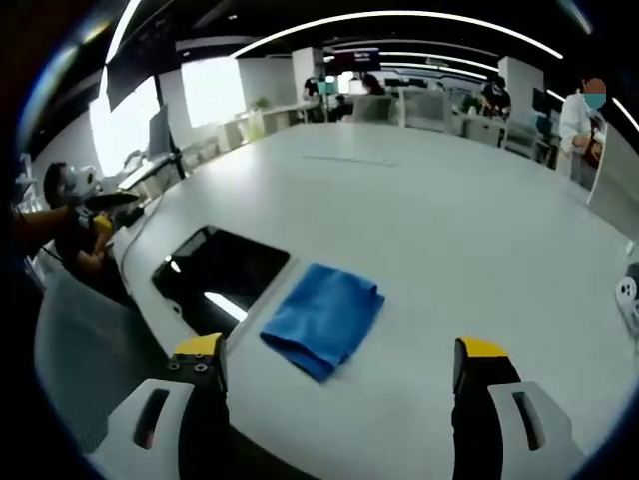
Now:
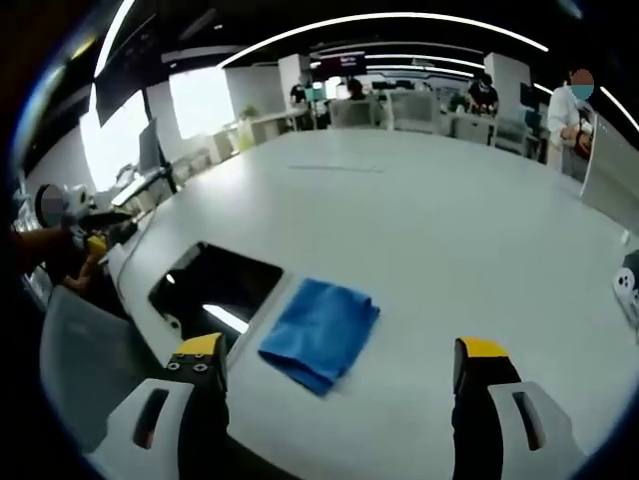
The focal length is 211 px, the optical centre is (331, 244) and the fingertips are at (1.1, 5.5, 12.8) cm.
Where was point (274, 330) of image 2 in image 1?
[277, 313]
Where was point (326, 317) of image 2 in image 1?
[332, 302]
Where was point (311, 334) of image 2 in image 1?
[315, 318]
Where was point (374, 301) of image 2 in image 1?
[380, 289]
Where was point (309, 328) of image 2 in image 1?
[313, 312]
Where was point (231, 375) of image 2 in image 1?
[230, 361]
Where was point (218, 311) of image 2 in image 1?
[219, 300]
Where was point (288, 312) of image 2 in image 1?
[292, 296]
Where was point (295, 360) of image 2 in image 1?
[297, 343]
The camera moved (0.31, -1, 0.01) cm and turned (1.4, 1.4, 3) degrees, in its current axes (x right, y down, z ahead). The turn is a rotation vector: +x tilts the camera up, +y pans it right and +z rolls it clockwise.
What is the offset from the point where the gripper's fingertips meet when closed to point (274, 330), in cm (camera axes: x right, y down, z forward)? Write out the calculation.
In image 1: (277, 313)
Lens distortion: small
Corrected for the turn = (277, 313) rotated by (-1.4, -1.4, -3) degrees = (275, 322)
Parallax in y = 322 − 330 = -8 px, too small to triangulate
Depth ≈ 19.9 cm
Right of the camera ≈ -5.9 cm
Down from the camera ≈ 8.8 cm
Offset = (right, down, depth) − fingertips = (-5.9, 8.8, 19.9) − (1.1, 5.5, 12.8) = (-7.0, 3.3, 7.1) cm
Between the fingers? no
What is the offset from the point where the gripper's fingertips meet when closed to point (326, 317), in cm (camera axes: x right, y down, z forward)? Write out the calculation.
In image 1: (332, 302)
Lens distortion: small
Corrected for the turn = (332, 302) rotated by (-1.4, -1.4, -3) degrees = (330, 308)
Parallax in y = 308 − 317 = -9 px, too small to triangulate
Depth ≈ 20.3 cm
Right of the camera ≈ -0.5 cm
Down from the camera ≈ 7.2 cm
Offset = (right, down, depth) − fingertips = (-0.5, 7.2, 20.3) − (1.1, 5.5, 12.8) = (-1.6, 1.7, 7.5) cm
Between the fingers? no
